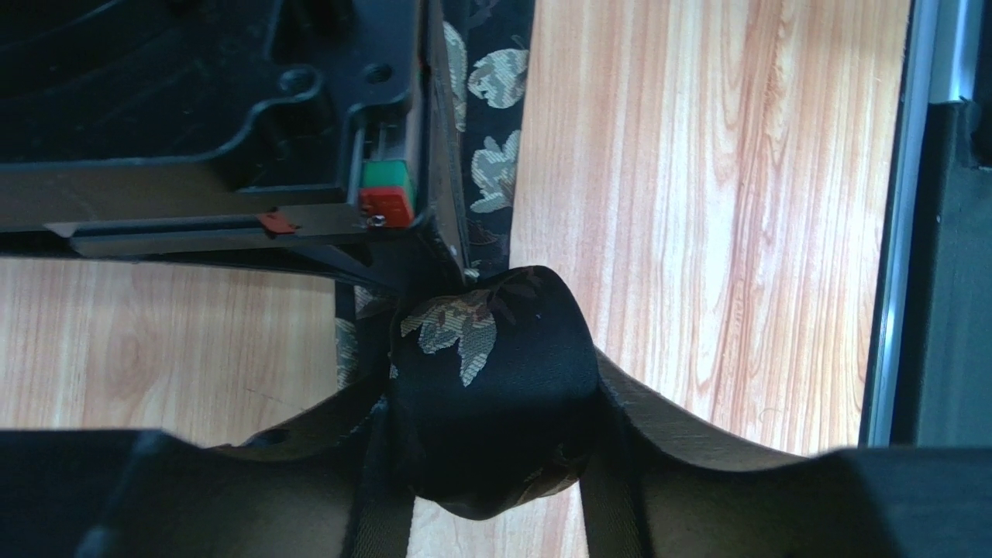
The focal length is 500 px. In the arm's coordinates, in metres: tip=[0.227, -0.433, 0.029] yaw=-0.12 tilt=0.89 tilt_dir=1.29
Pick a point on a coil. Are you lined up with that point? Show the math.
Coil: at (501, 384)
Spot straight below the gripper: (500, 348)
Offset right in the picture ≈ -0.010 m
Offset up in the picture ≈ -0.001 m
Picture right, in the arm's axes = (cos(yaw), sin(yaw)) = (cos(-0.12), sin(-0.12)) = (0.993, -0.120)
Picture up, in the arm's axes = (-sin(yaw), cos(yaw)) = (0.120, 0.993)
Move = offset right * picture right + offset up * picture up = -0.010 * (0.993, -0.120) + (-0.001) * (0.120, 0.993) = (-0.010, 0.000) m
Target = tip + move = (0.227, -0.433) + (-0.010, 0.000) = (0.217, -0.433) m
Distance to move = sqrt((-0.010)^2 + 0.000^2) = 0.010 m
Lined up (within 0.02 m)? 0.010 < 0.02, so yes
